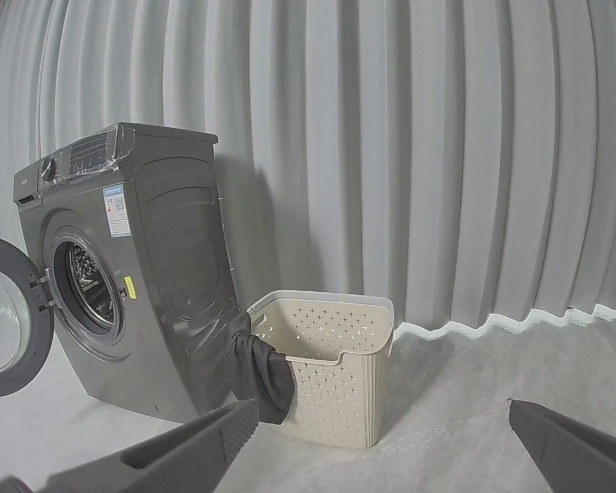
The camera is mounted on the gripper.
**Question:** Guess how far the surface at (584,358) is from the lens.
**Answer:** About 65.9cm

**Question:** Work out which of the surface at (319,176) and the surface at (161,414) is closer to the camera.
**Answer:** The surface at (161,414)

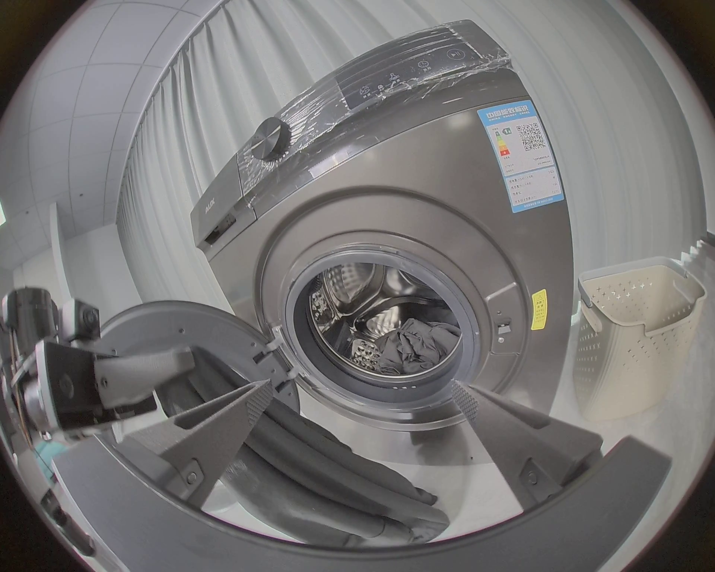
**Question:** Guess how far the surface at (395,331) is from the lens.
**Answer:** About 50.5cm

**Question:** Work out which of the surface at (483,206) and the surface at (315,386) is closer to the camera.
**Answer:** The surface at (483,206)

